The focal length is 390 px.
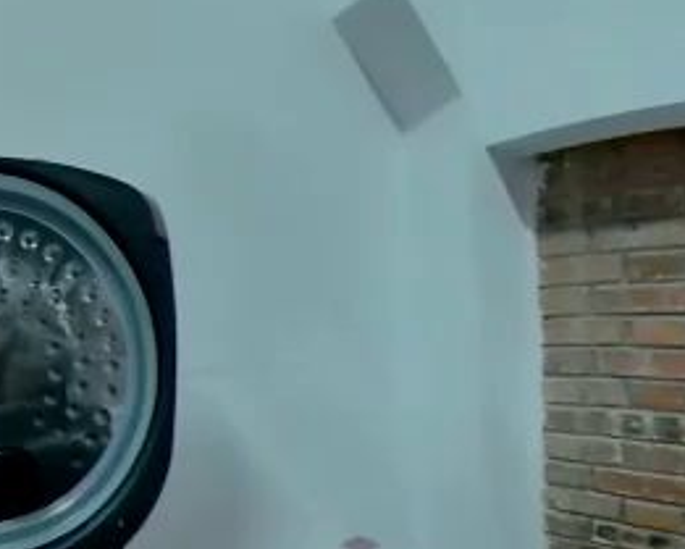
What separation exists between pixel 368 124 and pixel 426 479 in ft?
2.09

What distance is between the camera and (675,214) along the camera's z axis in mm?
524

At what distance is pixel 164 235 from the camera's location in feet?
0.96

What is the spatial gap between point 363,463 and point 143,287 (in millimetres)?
455

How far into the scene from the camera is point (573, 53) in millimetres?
543

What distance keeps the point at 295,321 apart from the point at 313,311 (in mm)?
34

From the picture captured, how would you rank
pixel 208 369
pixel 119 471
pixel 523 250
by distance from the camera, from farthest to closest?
pixel 523 250, pixel 208 369, pixel 119 471

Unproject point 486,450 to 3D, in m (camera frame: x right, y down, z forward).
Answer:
(0.225, 0.282, 0.567)

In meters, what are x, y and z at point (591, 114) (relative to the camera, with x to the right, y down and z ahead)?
(0.348, -0.265, 0.526)

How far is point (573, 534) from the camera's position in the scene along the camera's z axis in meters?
0.57

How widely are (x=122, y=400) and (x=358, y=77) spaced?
63.1 centimetres

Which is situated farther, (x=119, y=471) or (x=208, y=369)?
(x=208, y=369)

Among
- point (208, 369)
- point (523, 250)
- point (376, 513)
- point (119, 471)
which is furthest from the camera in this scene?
point (523, 250)

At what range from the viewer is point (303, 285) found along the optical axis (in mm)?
591

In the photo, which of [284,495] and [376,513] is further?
[376,513]

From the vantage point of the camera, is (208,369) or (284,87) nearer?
(208,369)

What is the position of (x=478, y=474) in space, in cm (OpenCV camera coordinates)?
(21.3, 32.5, 56.6)

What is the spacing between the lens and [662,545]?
0.43m

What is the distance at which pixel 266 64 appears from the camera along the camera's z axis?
1.966 feet

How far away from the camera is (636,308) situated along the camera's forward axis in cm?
55.7

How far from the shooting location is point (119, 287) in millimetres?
280

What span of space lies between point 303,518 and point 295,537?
0.03 metres

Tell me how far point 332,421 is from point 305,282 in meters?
0.21
